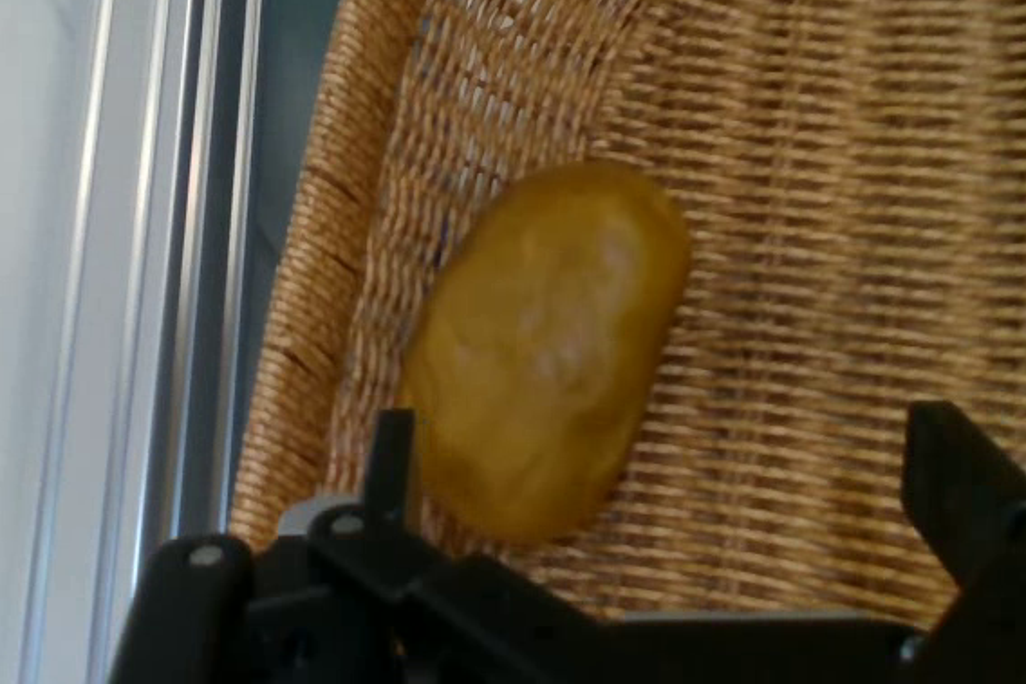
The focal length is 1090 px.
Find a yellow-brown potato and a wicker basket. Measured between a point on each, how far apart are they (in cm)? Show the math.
Yellow-brown potato: at (533, 351), depth ≈ 24.3 cm
Wicker basket: at (766, 11), depth ≈ 29.8 cm
Offset across the image ≈ 11.0 cm
Depth offset = 29.8 - 24.3 = 5.5 cm
Distance = sqrt(offset across the image^2 + depth offset^2) = sqrt(11.0^2 + 5.5^2) = 12.3 cm
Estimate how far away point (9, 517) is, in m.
0.416
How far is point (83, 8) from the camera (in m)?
0.470
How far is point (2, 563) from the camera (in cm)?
41.1
